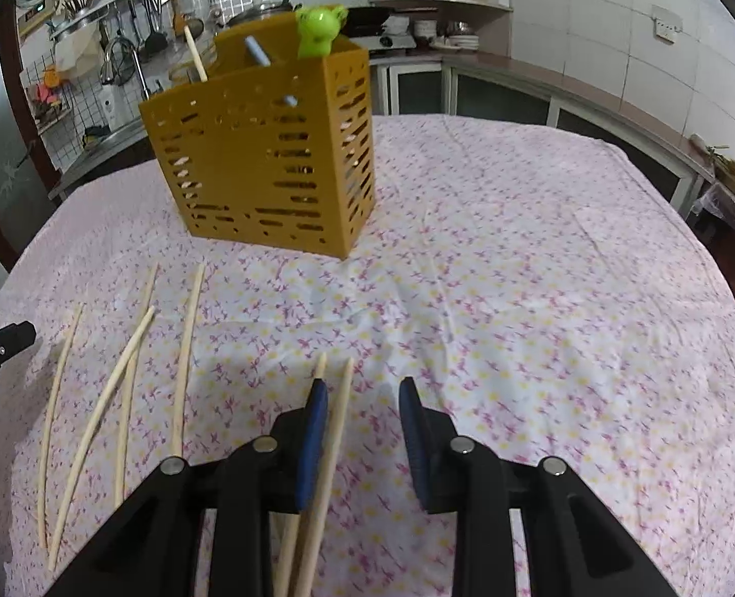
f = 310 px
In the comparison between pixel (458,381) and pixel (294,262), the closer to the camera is pixel (458,381).
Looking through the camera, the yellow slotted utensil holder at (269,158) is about 16.6 centimeters away.
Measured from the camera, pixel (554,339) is 15.5 centimeters away.
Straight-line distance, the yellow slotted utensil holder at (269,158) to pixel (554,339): 19.7 centimeters.
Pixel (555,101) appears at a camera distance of 72.4 centimeters.
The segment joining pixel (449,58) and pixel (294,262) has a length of 128.7 centimeters.
